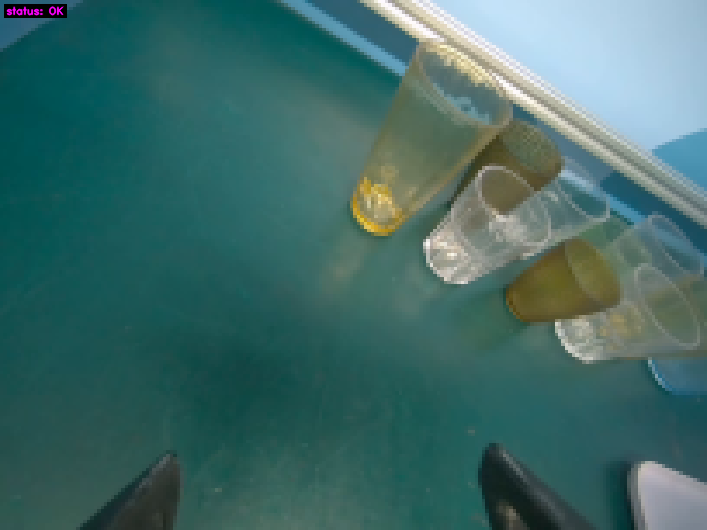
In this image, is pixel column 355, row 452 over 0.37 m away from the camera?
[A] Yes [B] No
[B] No
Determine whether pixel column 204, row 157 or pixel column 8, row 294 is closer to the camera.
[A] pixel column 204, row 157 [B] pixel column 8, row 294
[B] pixel column 8, row 294
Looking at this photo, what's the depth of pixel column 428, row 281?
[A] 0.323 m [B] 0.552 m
[A] 0.323 m
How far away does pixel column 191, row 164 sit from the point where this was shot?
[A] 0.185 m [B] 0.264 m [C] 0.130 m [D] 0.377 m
[B] 0.264 m
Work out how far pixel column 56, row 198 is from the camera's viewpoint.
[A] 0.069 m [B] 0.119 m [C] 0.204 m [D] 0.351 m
[C] 0.204 m
